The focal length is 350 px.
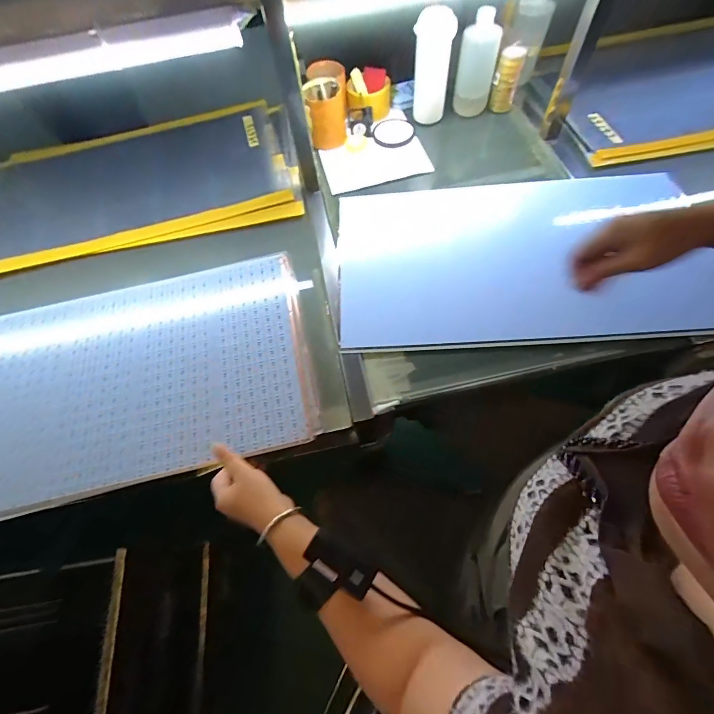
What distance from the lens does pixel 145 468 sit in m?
0.479

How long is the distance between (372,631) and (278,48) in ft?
2.408

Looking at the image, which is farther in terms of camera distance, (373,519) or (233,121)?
(233,121)

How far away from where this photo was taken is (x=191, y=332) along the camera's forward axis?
1.879ft

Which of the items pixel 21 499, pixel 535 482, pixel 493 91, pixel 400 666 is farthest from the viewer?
pixel 493 91

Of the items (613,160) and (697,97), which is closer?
(613,160)

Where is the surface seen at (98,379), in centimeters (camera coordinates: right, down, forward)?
(-40.2, 3.5, 55.0)

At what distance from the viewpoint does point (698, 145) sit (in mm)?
716

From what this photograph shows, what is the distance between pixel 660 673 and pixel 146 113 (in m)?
1.525

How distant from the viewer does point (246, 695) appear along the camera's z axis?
0.631 m

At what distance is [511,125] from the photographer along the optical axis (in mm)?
797

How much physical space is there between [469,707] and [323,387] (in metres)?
0.368

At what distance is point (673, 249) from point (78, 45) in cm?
73.4

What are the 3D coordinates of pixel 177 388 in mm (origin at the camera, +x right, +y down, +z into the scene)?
(-271, 47, 533)

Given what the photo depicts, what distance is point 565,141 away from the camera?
0.749 meters

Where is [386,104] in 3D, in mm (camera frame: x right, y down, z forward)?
(67, -578, 811)

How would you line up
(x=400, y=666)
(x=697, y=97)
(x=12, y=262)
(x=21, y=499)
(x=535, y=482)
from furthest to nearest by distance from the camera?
(x=697, y=97)
(x=12, y=262)
(x=21, y=499)
(x=400, y=666)
(x=535, y=482)

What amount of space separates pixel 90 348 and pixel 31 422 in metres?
0.132

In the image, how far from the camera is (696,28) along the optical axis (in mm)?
1002

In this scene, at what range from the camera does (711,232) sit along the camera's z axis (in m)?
0.333

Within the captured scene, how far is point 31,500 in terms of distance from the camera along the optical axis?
470mm

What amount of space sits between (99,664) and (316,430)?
49.4 centimetres

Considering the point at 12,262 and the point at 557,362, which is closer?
the point at 557,362
